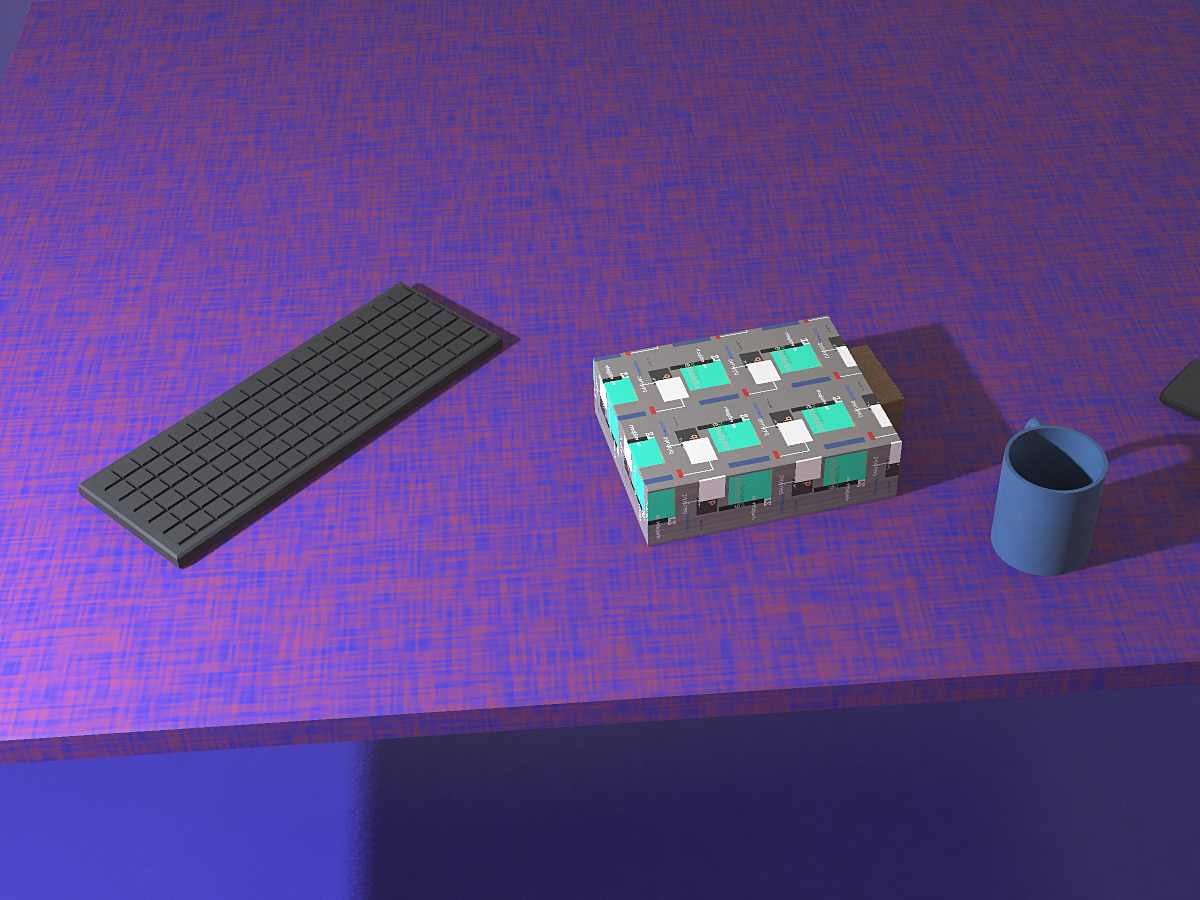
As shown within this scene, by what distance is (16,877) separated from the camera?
2064 mm

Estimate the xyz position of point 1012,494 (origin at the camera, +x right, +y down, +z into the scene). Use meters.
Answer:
(0.305, 0.033, 1.314)

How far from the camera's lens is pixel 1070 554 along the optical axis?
1.332 metres

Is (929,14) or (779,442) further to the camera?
(929,14)

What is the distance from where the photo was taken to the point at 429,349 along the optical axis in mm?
1543

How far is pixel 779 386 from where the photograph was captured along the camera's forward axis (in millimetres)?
1427

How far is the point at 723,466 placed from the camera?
1358mm

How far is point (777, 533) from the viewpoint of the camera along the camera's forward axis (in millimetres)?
1386

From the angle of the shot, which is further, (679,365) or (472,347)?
(472,347)

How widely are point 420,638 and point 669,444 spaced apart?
0.800 feet

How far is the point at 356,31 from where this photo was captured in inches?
78.92

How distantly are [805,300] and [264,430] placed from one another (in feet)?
1.633

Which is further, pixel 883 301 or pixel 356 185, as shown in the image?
pixel 356 185

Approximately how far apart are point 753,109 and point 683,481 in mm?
642

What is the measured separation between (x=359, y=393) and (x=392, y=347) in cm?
6.6

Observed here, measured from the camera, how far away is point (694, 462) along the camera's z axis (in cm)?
136.2

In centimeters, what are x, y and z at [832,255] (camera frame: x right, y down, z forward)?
(21.7, -18.1, 165.9)
